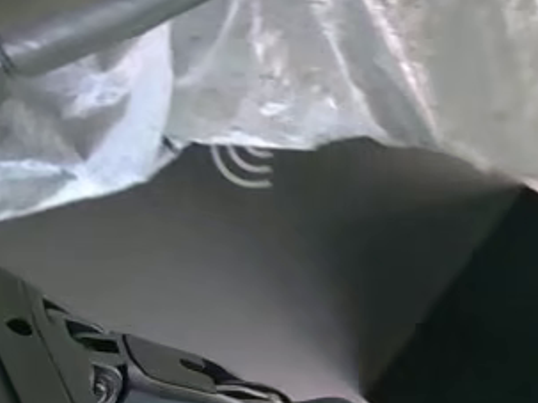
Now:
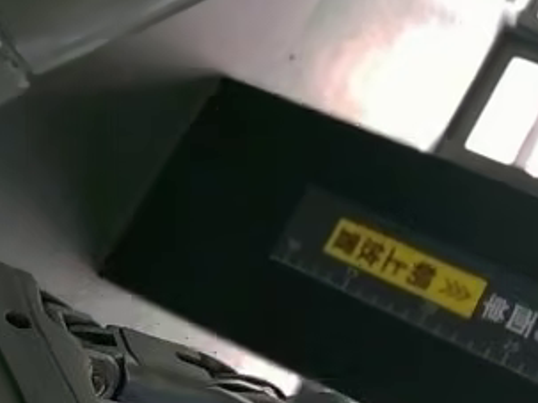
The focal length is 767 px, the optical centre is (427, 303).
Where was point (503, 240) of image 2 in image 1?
out of view
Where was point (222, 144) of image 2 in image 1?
[511, 269]
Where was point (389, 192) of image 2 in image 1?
out of view
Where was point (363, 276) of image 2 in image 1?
out of view
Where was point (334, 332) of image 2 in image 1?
out of view
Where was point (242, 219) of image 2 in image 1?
[522, 363]
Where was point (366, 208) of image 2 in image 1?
out of view
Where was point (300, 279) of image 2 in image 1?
out of view
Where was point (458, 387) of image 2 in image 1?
out of view
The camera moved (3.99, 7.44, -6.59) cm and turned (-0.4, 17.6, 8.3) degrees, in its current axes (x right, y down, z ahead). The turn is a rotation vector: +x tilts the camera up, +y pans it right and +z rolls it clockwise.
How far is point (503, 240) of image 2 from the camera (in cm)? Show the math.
Match in image 1: out of view, so can't triangulate
Estimated depth ≈ 41.5 cm
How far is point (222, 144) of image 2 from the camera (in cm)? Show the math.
Match in image 1: (511, 269)
Lens distortion: small
With the camera's turn undone = (511, 269) rotated by (0.4, -17.6, -8.3) degrees = (268, 268)
Shift in y = 268 − 144 = 124 px
Pixels from centre = 268 − 303 = -35 px
Depth = (focal length × move down − pixels from centre × move ahead) ÷ shift = (767 × 7.44 − (-35) × (-6.59)) ÷ 124 = (5706.48 − 230.65) ÷ 124 = 5475.83 ÷ 124 = 44.2 cm
